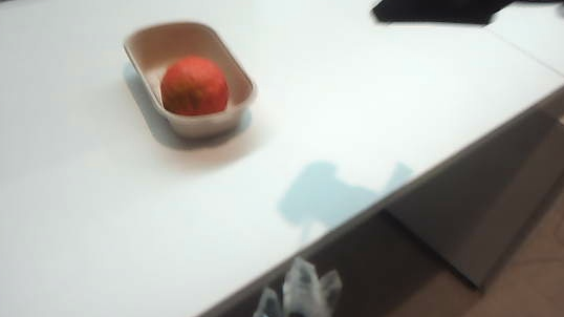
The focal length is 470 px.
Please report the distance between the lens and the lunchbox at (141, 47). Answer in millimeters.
586 mm
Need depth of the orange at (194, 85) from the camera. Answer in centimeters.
50 cm
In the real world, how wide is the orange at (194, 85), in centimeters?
7 cm
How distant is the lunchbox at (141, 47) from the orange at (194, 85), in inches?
5 in
